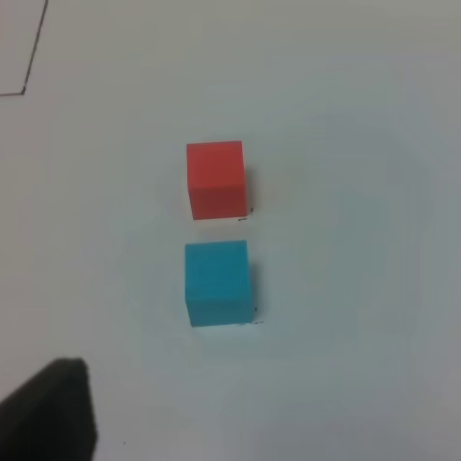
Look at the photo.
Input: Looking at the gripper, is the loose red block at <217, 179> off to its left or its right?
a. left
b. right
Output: a. left
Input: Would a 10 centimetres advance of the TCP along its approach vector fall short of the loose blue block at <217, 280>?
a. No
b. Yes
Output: b. Yes
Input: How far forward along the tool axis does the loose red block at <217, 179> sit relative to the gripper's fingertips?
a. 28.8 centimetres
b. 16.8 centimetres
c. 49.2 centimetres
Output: a. 28.8 centimetres
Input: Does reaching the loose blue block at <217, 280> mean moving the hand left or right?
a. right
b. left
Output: b. left
